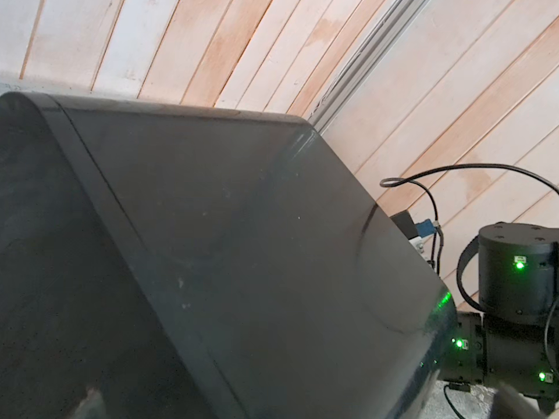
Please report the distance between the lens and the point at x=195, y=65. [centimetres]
55.7 centimetres from the camera.
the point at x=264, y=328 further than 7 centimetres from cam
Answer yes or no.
Yes
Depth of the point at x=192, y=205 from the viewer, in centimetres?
That's 14.8 centimetres.
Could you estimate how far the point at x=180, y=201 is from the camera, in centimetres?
Approximately 14.5 centimetres.
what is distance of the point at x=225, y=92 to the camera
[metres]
About 0.632 metres.
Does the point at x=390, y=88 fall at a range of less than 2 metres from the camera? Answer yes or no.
Yes
